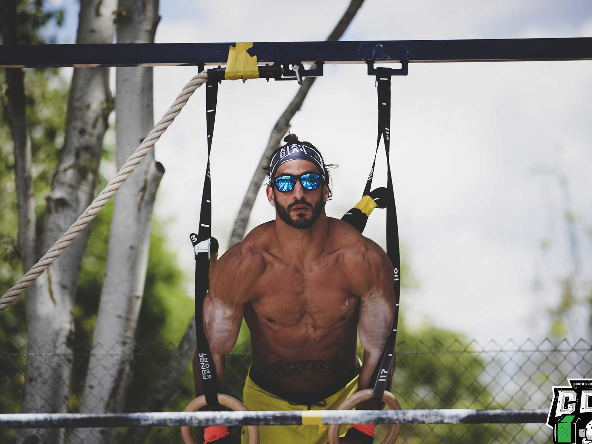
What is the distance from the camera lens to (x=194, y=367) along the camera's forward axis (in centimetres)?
585

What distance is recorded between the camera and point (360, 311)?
599cm

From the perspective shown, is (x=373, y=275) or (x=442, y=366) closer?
(x=373, y=275)

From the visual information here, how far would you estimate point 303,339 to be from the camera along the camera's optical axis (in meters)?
6.12

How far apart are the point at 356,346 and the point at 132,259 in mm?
3658

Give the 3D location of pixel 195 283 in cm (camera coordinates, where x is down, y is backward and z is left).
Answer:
(27, -557, 44)

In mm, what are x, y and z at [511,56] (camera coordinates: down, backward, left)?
(-726, -5557, -948)

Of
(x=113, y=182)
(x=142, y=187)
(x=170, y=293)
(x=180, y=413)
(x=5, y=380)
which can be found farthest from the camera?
(x=170, y=293)

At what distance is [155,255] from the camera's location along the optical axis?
22826 mm

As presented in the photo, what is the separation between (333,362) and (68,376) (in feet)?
12.6

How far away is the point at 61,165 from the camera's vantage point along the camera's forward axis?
9.98 meters

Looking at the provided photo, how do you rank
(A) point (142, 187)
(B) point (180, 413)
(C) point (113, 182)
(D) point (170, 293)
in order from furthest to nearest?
(D) point (170, 293), (A) point (142, 187), (C) point (113, 182), (B) point (180, 413)

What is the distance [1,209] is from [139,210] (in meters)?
13.7

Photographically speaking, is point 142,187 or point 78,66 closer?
point 78,66

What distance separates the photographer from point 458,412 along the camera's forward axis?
472 cm

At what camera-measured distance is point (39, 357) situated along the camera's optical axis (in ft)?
30.6

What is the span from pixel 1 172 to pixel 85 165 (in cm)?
675

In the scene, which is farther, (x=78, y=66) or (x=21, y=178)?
(x=21, y=178)

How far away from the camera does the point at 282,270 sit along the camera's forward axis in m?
5.95

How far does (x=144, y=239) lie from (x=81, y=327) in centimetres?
1044

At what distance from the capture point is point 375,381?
5.56 metres

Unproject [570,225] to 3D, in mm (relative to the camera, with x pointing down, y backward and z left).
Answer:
(68, -26986, -5865)

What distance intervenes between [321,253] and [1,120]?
14.5 m
